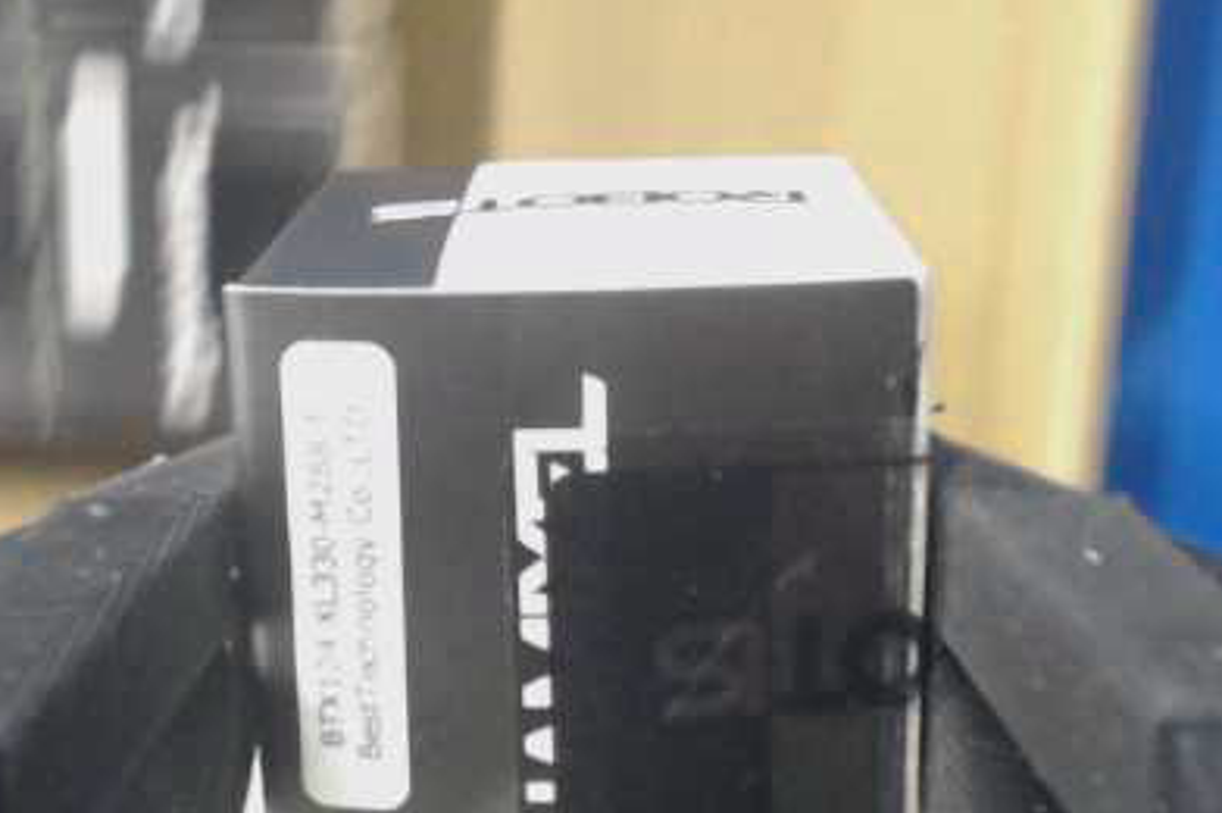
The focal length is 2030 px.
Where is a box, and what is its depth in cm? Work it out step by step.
Pixel: (579, 423)
Endpoints: (254, 598), (920, 598)
Size in pixels = 920 - 254 = 666 px
Actual size ~ 4.4 cm
Depth = focal length * actual size / size in pixels = 2030 * 4.4 / 666 = 13.4 cm
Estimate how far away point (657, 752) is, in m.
0.138
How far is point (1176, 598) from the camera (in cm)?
11.0
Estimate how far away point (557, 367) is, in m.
0.130
